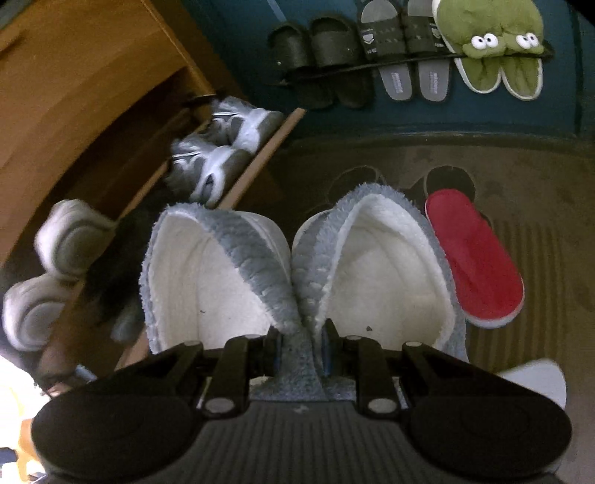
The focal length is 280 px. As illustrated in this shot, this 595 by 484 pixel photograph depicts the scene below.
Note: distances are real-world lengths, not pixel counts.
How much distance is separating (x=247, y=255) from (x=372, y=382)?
88 millimetres

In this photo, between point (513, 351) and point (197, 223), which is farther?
point (513, 351)

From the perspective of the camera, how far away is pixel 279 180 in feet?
2.391

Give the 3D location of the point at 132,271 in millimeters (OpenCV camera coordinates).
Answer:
(-194, 16, 275)

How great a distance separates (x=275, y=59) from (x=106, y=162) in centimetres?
47.3

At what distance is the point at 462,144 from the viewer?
0.519 m

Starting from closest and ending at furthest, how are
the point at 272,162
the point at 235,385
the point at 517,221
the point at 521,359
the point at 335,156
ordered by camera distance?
the point at 235,385
the point at 521,359
the point at 517,221
the point at 335,156
the point at 272,162

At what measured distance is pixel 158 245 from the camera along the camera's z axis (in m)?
0.151

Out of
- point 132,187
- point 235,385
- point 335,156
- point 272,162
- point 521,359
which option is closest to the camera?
point 235,385

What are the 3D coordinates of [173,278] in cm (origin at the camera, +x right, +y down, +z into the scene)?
(-7.9, 1.2, 15.8)

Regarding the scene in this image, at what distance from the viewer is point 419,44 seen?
0.385m

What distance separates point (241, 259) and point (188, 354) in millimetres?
62

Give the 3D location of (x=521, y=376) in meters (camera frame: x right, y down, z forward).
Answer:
(0.264, 0.142, 0.229)

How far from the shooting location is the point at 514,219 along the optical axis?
36.7cm

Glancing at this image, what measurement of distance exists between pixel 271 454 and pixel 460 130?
0.723 m

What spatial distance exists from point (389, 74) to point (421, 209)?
33.4 centimetres

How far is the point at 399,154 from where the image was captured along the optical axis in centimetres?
58.9

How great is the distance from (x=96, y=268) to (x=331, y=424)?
379 mm

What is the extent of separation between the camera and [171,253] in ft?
0.511

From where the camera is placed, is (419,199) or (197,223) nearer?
(197,223)

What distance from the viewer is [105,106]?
0.978 ft

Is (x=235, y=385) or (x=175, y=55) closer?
(x=235, y=385)

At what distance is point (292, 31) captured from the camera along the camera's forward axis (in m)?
0.491
